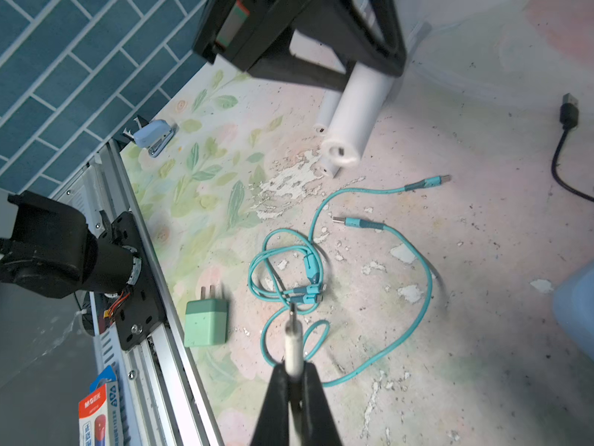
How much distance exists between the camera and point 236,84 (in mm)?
430

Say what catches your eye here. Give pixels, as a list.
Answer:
- white cable plug (293, 343)

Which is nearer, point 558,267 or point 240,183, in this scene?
point 558,267

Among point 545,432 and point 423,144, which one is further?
point 423,144

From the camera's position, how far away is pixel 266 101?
1.271 feet

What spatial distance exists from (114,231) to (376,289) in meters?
0.394

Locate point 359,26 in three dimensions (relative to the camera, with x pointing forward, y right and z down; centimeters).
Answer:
(12.8, 3.1, -9.1)

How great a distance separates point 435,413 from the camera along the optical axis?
0.194 metres

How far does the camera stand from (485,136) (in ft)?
0.836

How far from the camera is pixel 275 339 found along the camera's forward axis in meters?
0.258

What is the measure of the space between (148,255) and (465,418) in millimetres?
400

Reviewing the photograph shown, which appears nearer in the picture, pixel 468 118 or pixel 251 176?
pixel 468 118

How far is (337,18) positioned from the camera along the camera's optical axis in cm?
12.0

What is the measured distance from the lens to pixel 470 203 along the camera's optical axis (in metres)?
0.238

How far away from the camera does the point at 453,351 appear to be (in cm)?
20.4

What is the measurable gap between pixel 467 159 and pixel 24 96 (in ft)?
2.118

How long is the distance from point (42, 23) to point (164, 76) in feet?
0.565

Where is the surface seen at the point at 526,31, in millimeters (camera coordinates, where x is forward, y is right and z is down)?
(279, 242, -189)
